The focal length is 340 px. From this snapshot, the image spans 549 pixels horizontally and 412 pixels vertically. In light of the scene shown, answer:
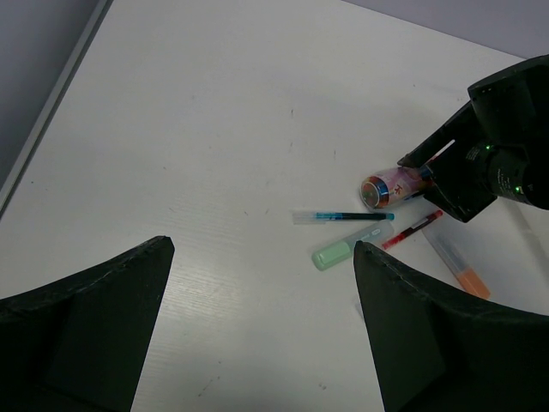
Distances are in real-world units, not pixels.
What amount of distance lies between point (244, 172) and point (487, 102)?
274 millimetres

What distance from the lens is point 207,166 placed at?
433 mm

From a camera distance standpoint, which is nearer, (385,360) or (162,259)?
(385,360)

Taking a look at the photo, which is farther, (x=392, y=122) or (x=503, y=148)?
(x=392, y=122)

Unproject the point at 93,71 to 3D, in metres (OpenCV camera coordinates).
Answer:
(-0.243, -0.185, 0.449)

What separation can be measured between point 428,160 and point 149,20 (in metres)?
0.44

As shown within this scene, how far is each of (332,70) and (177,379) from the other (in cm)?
47.5

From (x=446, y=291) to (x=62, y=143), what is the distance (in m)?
0.45

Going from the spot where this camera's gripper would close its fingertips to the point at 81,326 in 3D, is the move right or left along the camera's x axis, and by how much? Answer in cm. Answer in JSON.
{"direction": "left", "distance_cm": 4.1}

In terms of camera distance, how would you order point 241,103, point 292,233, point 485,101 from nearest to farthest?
point 485,101
point 292,233
point 241,103

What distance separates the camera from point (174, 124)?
44.4 centimetres

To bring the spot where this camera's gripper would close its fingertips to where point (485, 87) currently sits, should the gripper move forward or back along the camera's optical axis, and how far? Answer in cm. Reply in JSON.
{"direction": "forward", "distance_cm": 11.6}

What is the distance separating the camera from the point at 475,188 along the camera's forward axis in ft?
1.18

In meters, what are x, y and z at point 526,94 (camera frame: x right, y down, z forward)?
(0.189, -0.086, 0.250)

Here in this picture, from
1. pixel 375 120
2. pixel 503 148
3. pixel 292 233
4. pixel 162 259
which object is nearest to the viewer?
pixel 162 259

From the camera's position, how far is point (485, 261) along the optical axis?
46.3 centimetres

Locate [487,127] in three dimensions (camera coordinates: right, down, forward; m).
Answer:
(0.180, -0.069, 0.281)

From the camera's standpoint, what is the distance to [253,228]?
416mm

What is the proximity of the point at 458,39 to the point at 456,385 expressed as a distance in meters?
0.71

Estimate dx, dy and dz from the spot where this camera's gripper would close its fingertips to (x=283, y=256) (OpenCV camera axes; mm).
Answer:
(17, 41, 263)

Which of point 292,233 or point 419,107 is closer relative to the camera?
point 292,233

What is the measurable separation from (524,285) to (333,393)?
31.3 centimetres

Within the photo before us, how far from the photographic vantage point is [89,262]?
14.52 inches

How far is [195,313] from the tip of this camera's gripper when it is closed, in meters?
0.26

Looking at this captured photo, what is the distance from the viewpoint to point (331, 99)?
0.51m

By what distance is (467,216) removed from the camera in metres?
0.39

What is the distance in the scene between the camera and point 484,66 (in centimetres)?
59.8
